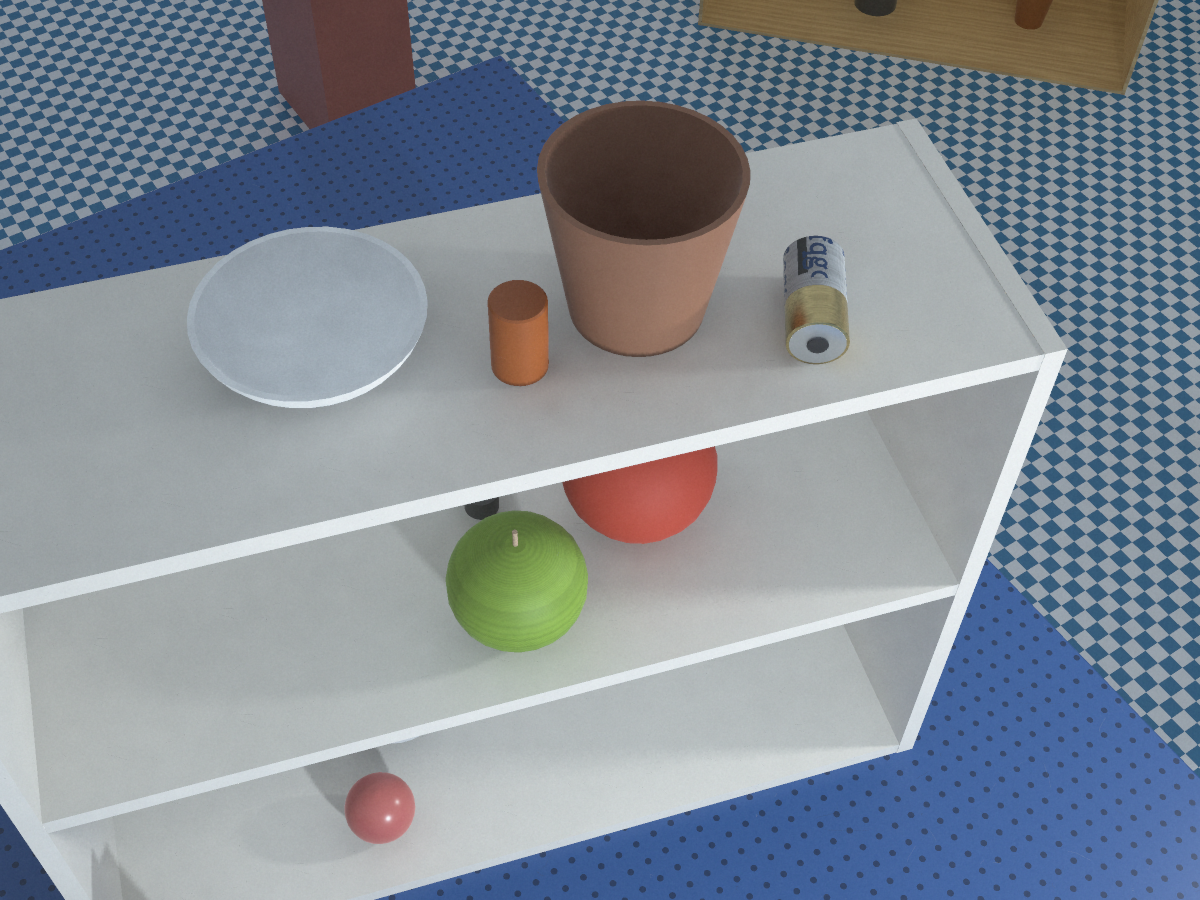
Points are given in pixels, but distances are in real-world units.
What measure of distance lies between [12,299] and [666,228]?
27.9 centimetres

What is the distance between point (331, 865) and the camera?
2.844 feet

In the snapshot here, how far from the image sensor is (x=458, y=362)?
632 millimetres

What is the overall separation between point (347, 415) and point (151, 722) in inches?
8.35

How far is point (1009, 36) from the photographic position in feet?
8.134

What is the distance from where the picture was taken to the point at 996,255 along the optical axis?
675mm

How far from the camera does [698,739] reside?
919mm

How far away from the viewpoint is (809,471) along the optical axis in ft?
2.699

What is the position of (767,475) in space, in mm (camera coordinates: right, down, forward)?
(90, 14, 820)

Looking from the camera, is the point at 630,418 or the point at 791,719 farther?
the point at 791,719

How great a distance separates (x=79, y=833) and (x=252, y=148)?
5.472ft

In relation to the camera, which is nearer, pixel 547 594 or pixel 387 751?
pixel 547 594

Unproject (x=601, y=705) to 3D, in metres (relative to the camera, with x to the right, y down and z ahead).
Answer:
(0.001, 0.156, 0.932)

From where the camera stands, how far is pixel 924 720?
0.941 m

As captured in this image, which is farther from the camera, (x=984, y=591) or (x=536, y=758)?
(x=984, y=591)

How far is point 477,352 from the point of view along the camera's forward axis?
635mm

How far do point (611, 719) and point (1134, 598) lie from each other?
1.099 meters
